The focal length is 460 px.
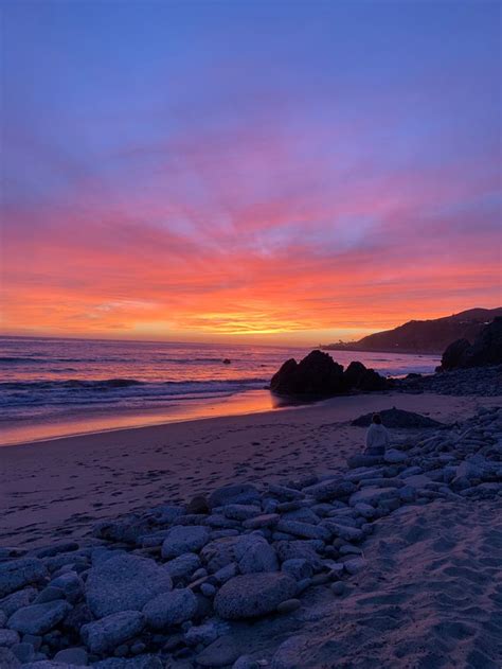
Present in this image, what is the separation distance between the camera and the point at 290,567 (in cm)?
392

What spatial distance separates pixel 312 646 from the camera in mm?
2857

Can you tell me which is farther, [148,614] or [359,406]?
[359,406]

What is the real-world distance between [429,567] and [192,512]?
303 centimetres

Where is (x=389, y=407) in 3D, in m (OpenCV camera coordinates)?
(5.46, 2.89, 18.36)

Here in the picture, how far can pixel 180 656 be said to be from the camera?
3070 millimetres

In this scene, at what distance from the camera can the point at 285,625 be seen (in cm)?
325

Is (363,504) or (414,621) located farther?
(363,504)

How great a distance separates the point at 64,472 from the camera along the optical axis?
9.27 metres

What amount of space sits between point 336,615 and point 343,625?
157 mm

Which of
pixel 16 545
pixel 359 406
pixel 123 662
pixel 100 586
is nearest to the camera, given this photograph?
pixel 123 662

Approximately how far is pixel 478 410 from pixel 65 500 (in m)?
12.4

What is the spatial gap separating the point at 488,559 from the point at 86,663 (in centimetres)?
320

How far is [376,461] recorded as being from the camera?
8016 millimetres

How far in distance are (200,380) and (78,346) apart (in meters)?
42.2

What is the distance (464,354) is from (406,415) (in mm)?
27616

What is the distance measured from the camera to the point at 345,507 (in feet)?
18.6

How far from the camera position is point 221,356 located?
69.8 m

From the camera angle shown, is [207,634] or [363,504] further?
[363,504]

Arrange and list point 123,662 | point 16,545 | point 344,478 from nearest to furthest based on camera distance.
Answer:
point 123,662, point 16,545, point 344,478

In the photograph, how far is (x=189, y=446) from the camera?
1163cm

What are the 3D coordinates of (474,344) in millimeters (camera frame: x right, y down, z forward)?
(17835, 759, 36969)

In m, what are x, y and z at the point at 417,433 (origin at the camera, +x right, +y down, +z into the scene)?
(4.18, 2.47, 11.64)
